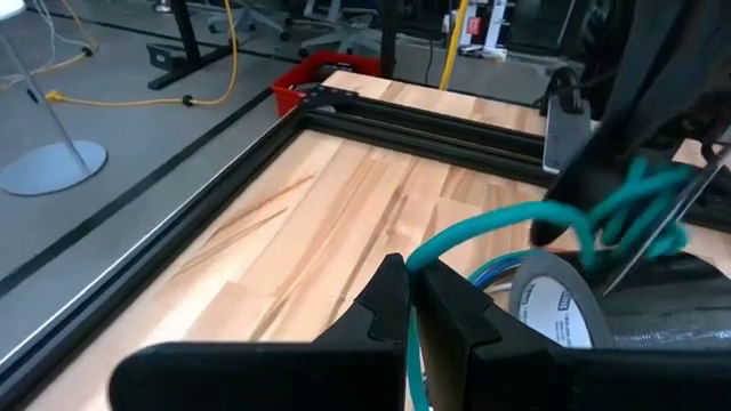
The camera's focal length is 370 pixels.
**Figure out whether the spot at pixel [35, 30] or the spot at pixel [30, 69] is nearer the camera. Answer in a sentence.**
Between the spot at pixel [30, 69] and the spot at pixel [35, 30], the one that comes first in depth is the spot at pixel [30, 69].

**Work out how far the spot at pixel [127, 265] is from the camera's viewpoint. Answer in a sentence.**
The range from the camera to the spot at pixel [127, 265] is 28.2 centimetres.

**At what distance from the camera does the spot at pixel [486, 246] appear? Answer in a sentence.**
The spot at pixel [486, 246] has a depth from the camera of 32.9 centimetres.

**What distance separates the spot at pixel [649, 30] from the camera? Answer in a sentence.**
Seen from the camera, the spot at pixel [649, 30] lies at a depth of 13.4 centimetres.

